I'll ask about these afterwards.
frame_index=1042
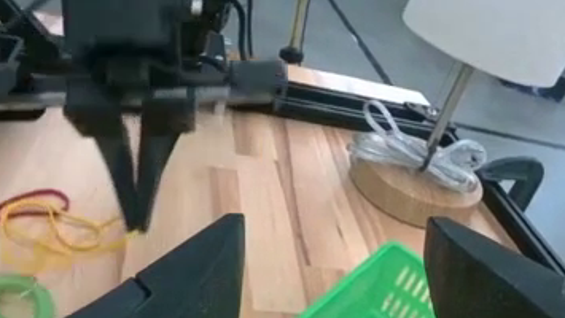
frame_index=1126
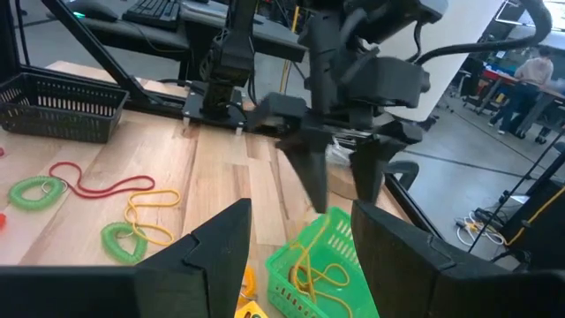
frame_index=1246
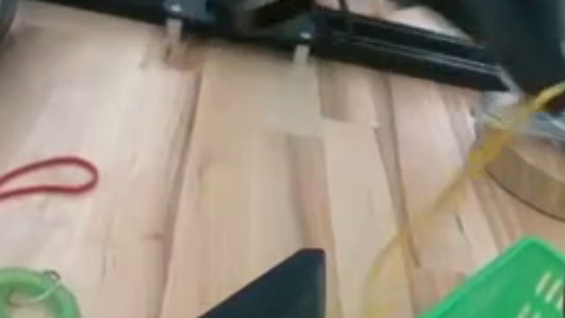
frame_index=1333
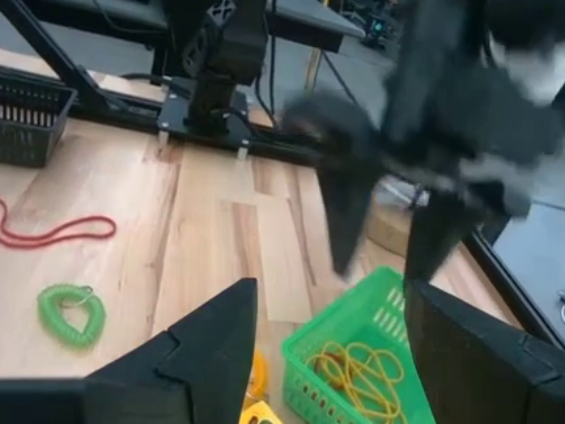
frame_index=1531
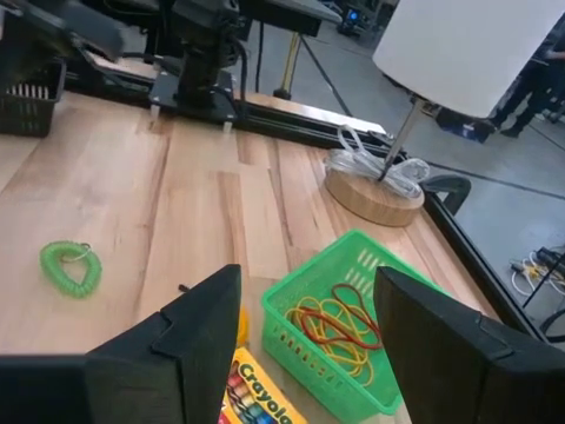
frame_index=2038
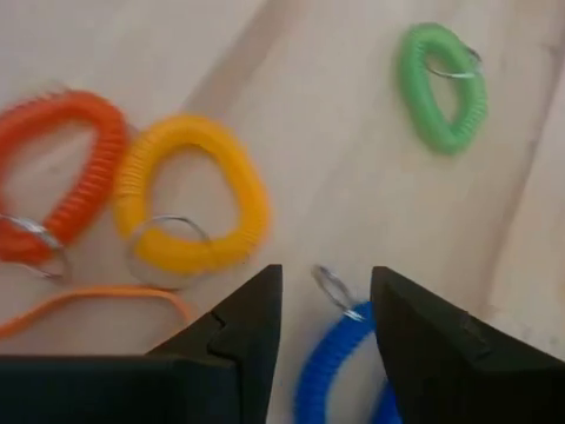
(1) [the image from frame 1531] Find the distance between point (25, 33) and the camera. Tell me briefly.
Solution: Approximately 26 centimetres.
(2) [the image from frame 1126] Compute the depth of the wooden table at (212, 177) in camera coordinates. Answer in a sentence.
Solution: It's roughly 45 centimetres from the lens.
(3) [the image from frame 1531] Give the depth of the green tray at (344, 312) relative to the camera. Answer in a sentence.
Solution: The depth is 36 centimetres.
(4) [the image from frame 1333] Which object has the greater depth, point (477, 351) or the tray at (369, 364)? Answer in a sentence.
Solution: The tray at (369, 364) sits farther back.
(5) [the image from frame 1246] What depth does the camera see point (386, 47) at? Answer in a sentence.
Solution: I'd estimate 62 centimetres.
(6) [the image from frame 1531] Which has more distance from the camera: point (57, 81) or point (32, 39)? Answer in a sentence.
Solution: Point (57, 81) is more distant.
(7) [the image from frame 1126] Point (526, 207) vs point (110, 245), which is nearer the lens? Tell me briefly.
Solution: point (110, 245)
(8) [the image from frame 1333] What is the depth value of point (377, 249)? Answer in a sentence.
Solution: That's 50 centimetres.
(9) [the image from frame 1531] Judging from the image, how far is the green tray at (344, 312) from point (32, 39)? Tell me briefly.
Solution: Around 33 centimetres, point to point.
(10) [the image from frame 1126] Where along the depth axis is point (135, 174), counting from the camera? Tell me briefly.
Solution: Roughly 41 centimetres.
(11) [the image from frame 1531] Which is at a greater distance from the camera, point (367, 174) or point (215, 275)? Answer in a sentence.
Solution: Point (367, 174) is further away.
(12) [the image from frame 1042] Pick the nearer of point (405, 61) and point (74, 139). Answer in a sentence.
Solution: It looks like point (74, 139) is nearer.
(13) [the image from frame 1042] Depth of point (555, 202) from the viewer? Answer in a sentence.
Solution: It's 255 centimetres away.
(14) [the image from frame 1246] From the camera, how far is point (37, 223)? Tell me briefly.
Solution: Depth: 38 centimetres.
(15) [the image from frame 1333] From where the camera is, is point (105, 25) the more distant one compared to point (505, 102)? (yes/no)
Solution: Yes.
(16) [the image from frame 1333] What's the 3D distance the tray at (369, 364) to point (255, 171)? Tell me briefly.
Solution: Estimated: 31 centimetres.
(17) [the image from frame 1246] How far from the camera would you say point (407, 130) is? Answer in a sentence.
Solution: It's about 54 centimetres away.
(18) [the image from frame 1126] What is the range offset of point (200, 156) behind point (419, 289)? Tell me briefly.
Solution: About 43 centimetres further away.
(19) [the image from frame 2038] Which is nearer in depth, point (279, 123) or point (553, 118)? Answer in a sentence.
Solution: The closer one is point (279, 123).
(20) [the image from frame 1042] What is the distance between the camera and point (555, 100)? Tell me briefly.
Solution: Depth: 404 centimetres.
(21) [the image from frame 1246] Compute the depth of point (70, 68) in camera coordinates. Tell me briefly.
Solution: Roughly 51 centimetres.
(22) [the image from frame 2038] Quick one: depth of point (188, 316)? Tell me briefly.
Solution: Roughly 12 centimetres from the viewpoint.
